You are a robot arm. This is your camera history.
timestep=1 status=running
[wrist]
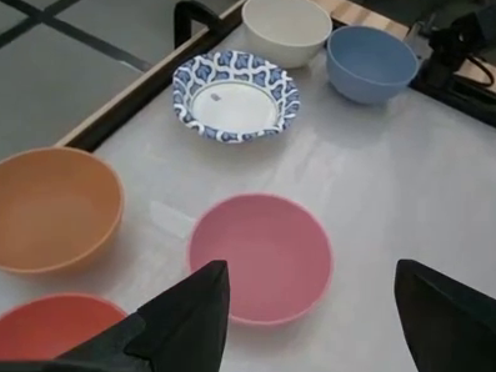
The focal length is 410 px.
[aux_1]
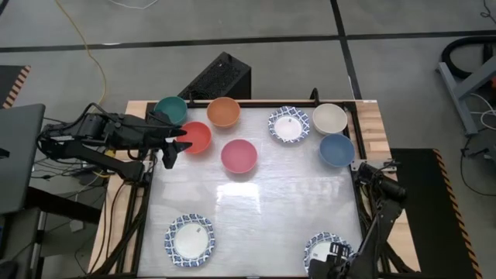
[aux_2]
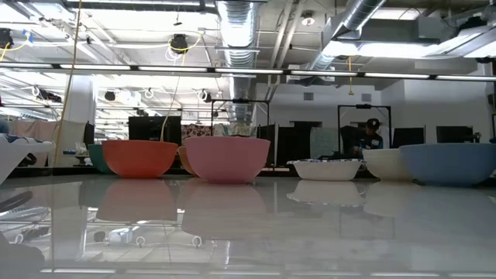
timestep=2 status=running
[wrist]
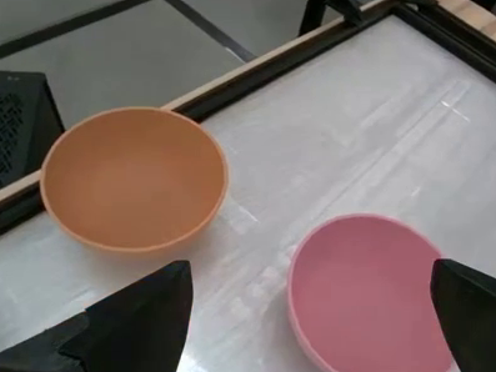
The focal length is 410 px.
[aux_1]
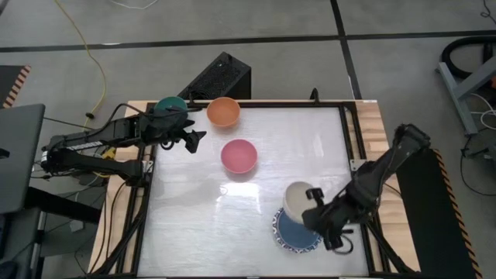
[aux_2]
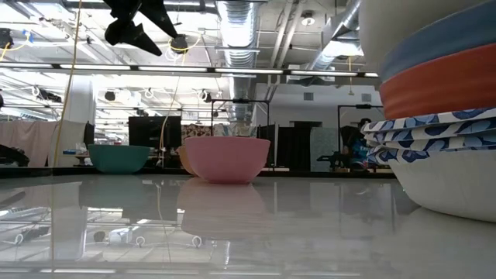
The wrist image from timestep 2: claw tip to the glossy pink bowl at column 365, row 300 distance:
11 inches.
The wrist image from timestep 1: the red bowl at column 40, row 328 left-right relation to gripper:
Left.
